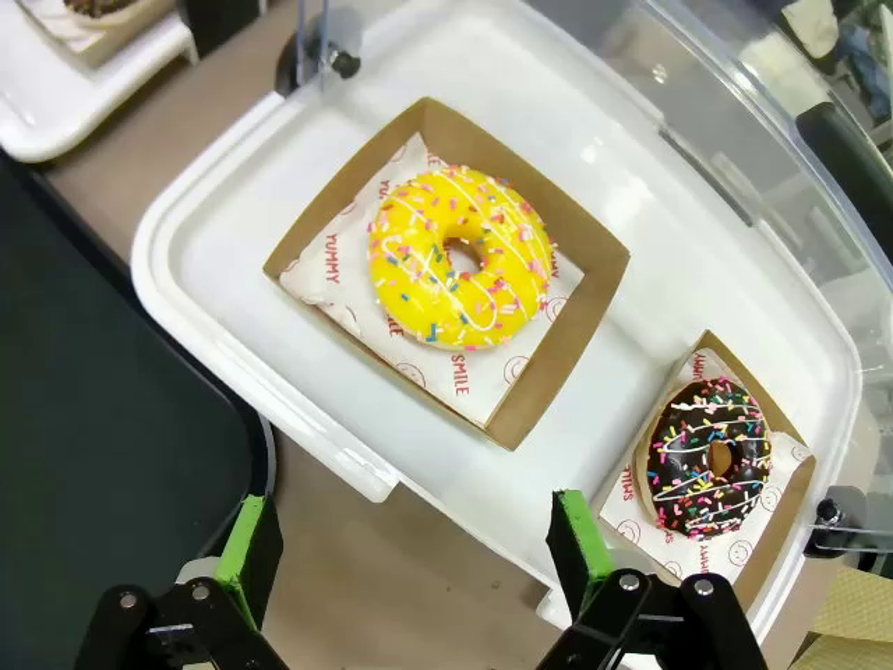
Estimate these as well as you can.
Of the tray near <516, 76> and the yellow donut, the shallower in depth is the yellow donut.
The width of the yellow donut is four inches.
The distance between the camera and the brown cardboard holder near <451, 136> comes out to ten inches.
